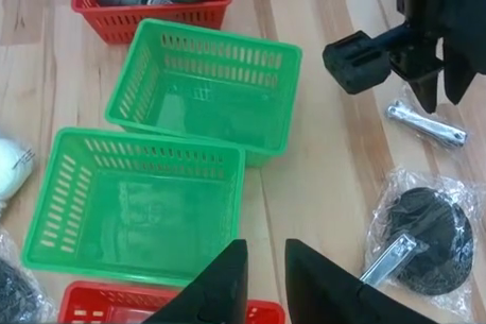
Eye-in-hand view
Q: If the gripper slid straight sideways into the dark disc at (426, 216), which side of the dark disc, as the camera sees it, would not take the hit, left or right? Answer in JSON.
A: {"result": "right"}
Q: With the camera's leftward direction counted as positive, is the sideways correction the gripper needs to line up with the dark disc positive or negative? Answer in JSON.
A: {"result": "negative"}
